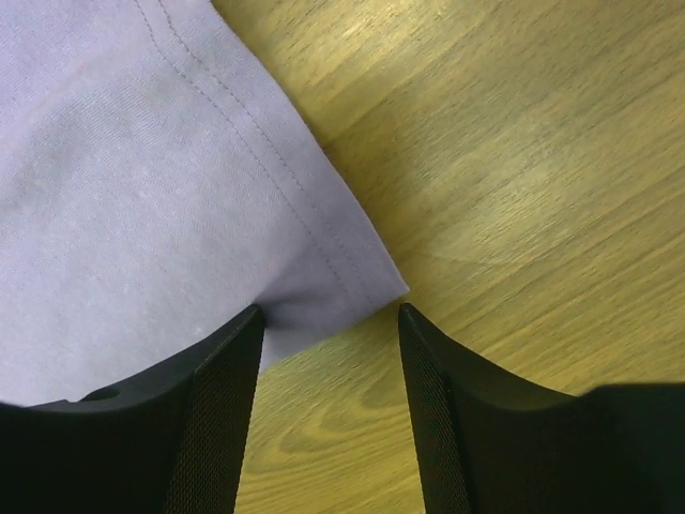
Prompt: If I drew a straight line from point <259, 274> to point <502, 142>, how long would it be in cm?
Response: approx 9.1 centimeters

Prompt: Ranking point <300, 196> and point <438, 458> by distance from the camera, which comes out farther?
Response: Farther: point <300, 196>

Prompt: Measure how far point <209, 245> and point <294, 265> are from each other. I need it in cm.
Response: I get 3.0 centimeters.

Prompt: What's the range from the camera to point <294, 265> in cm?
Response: 14.6 centimeters from the camera.

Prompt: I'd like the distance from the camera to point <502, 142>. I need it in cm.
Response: The camera is 13.0 centimeters from point <502, 142>.

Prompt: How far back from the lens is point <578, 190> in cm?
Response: Roughly 13.4 centimeters.

